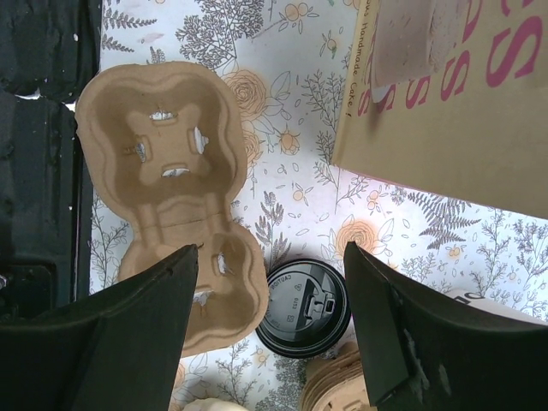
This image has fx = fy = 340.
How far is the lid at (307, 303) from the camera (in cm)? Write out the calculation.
True size ≈ 9.1 cm
Endpoints: (296, 357), (316, 260)
Size in pixels = sqrt((316 - 296)^2 + (357 - 260)^2) = 99 px
Distance = focal length * true size / size in pixels = 340 * 9.1 / 99 = 31.3 cm
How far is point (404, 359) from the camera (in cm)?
8.2
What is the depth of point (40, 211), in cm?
25.6
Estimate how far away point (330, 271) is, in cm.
30.9
